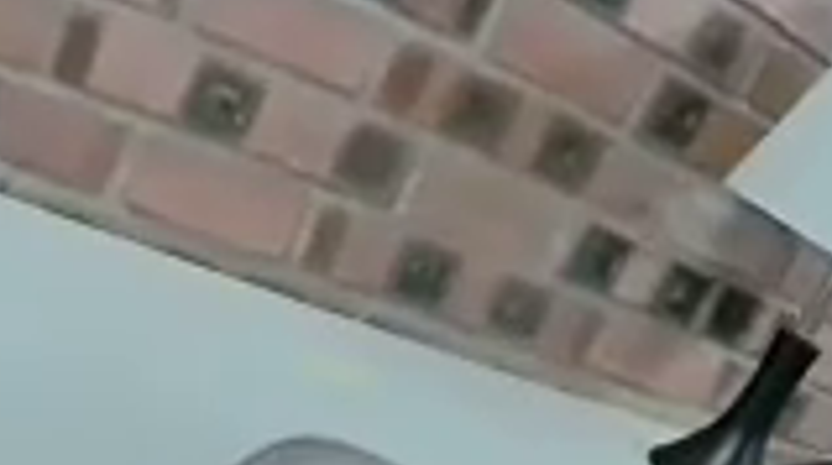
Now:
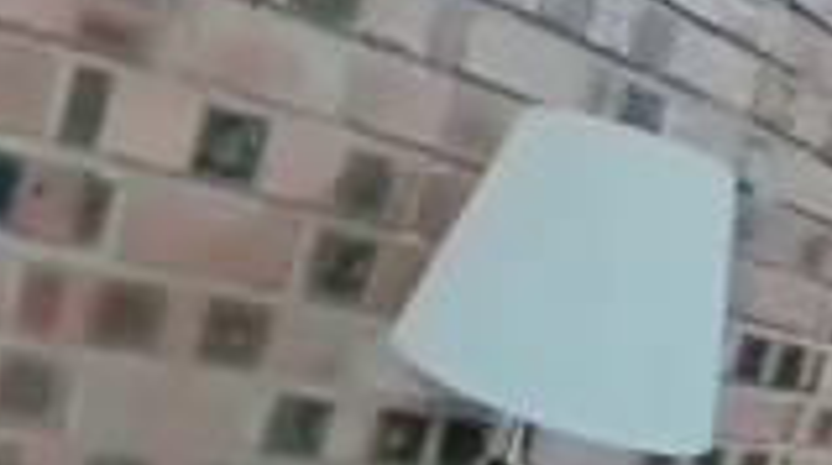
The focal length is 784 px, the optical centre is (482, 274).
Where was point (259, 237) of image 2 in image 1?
[614, 70]
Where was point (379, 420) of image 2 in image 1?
[669, 271]
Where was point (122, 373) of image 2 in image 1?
[460, 168]
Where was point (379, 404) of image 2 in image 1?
[673, 257]
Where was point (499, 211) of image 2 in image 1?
out of view
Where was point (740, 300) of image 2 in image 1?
out of view
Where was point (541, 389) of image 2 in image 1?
out of view
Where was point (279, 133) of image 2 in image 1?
out of view
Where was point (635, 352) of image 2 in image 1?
out of view
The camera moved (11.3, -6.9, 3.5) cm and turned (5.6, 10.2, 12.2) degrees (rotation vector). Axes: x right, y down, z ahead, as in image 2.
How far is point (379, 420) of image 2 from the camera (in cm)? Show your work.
Same point in image 1: (669, 271)
Lens distortion: small
With the camera's turn undone = (669, 271) rotated by (-5.6, -10.2, -12.2) degrees = (531, 323)
Disparity in x = 531 - 379 = 152 px
Pixels from centre = 531 - 482 = 49 px
Depth = (focal length * move right - pixels from centre * move ahead) / disparity = (784 * 11.3 - 49 * 3.5) / 152 = (8859.2 - 171.5) / 152 = 8687.7 / 152 = 57.2 cm
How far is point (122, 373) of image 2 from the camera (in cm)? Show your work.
Same point in image 1: (460, 168)
Lens distortion: too large to triangulate
Depth ~ 47.2 cm
